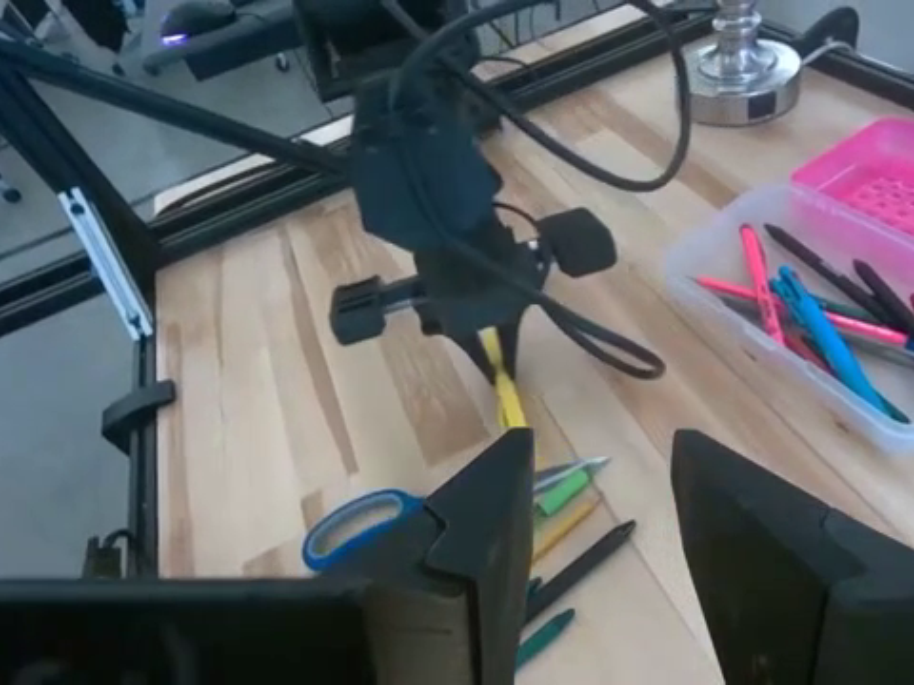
Query: How far should you strafe to line up with the blue pen at (x=787, y=286) (cm)?
Result: Right by 15.6 cm.
Query: Is the separation between the dark green pen at (x=547, y=634) and the tool tip below 40 cm?
Result: Yes.
Query: Would you say the end effector should go up or down, in its camera view, to point directly at the yellow pencil at (x=585, y=507)?
Result: Down.
Query: Report the distance the blue pen at (x=787, y=286) lies ahead of the fingertips along the gripper's heading. In cm, please.
Result: 32.1 cm.
